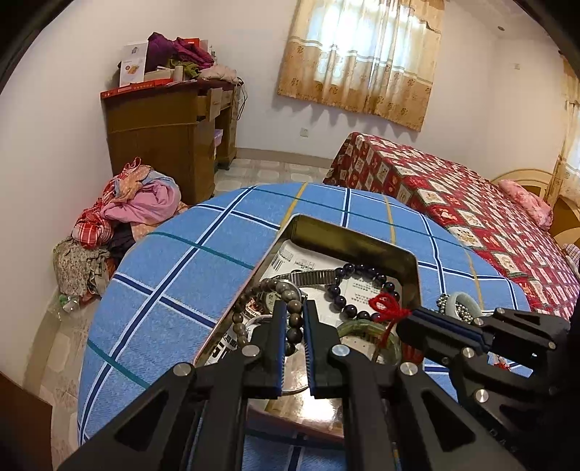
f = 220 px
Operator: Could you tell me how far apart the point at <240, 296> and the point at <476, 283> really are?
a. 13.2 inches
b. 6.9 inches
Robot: a. 13.2 inches
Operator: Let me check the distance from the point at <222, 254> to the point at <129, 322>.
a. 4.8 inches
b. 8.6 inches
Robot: a. 4.8 inches
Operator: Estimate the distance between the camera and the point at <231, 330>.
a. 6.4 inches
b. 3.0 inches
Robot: a. 6.4 inches
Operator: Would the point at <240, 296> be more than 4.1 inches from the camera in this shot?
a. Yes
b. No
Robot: a. Yes
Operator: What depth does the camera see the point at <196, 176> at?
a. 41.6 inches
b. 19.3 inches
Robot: a. 41.6 inches
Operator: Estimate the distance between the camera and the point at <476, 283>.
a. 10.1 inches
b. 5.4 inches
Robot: a. 10.1 inches
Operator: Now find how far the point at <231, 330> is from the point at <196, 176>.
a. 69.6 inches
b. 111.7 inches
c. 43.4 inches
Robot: c. 43.4 inches
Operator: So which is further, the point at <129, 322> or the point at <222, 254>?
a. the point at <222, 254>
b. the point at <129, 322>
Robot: a. the point at <222, 254>
